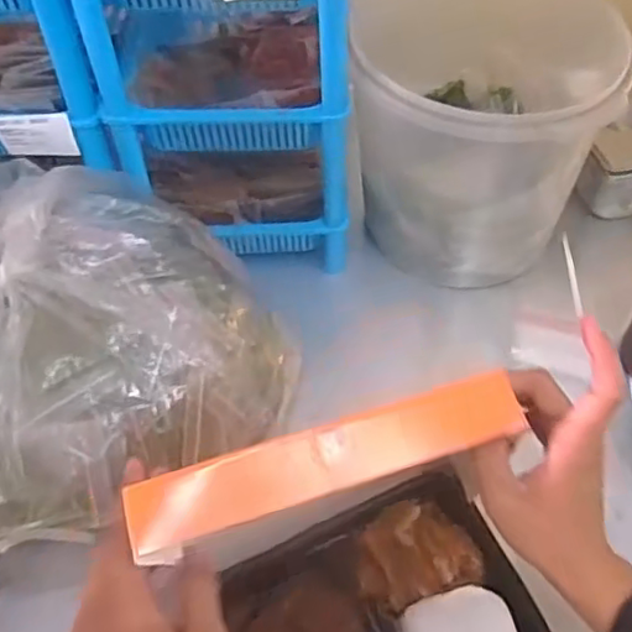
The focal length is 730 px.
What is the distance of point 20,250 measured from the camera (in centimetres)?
50.3

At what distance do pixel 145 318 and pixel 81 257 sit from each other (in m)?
0.069

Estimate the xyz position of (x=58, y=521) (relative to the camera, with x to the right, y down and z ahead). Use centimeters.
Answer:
(-15.7, 12.5, 48.8)

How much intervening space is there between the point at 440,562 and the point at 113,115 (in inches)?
16.61

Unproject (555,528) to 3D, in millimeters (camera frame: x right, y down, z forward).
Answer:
(136, 119, 413)

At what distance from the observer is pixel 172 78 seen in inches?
25.37

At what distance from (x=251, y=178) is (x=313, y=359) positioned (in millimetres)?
180

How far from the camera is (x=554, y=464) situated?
1.353 feet

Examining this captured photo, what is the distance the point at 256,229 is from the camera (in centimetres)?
66.4

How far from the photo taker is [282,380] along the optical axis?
1.907ft

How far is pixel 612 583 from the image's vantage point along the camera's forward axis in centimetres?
41.4

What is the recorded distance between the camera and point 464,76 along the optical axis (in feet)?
2.489

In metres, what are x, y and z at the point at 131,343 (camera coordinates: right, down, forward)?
(-0.118, 0.016, 0.493)

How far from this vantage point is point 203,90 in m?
0.649

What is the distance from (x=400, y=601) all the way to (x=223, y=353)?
0.698ft

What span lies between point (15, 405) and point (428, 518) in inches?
11.81

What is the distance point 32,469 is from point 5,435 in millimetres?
27

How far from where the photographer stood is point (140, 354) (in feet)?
1.619
